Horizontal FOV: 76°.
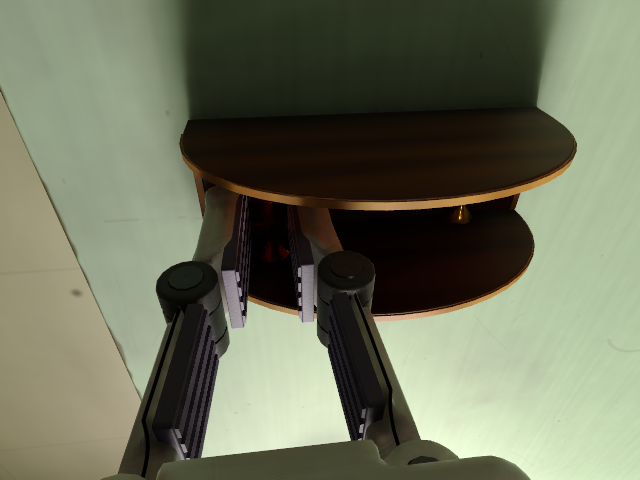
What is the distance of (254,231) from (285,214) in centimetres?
1.4

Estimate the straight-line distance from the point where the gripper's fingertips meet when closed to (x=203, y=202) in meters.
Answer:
0.043

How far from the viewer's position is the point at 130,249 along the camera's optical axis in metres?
0.184

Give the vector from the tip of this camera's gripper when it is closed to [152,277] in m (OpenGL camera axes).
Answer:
(-0.063, -0.019, -0.059)

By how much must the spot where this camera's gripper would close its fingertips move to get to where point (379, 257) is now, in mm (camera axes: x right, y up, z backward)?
(40, -8, -21)

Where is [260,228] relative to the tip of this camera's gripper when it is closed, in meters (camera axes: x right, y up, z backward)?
(-0.004, 0.003, -0.007)

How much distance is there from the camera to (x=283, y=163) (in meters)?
0.123

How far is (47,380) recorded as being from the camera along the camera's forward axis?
925 mm

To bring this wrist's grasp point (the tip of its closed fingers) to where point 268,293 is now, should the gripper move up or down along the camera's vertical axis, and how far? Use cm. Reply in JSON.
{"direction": "down", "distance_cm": 2.0}

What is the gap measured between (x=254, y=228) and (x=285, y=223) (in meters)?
0.011

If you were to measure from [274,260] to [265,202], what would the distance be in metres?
0.027

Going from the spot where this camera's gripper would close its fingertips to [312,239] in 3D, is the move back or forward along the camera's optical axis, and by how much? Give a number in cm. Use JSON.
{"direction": "back", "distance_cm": 2.2}

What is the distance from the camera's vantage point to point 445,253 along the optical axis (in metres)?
0.159

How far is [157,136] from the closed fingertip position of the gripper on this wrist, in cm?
6.1

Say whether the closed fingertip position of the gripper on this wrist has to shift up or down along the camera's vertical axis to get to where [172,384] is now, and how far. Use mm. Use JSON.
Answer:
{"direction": "down", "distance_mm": 29}

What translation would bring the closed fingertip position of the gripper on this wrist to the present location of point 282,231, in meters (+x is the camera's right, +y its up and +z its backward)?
(0.004, 0.002, -0.011)

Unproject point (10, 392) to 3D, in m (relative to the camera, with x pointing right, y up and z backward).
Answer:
(-0.711, -0.350, -0.935)

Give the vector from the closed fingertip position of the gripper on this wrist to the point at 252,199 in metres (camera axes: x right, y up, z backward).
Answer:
(-0.006, 0.012, -0.002)

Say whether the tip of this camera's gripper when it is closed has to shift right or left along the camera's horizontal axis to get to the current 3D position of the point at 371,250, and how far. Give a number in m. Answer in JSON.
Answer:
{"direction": "right", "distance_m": 0.037}

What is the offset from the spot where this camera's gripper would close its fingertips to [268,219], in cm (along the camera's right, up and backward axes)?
(-0.1, 0.6, -0.4)
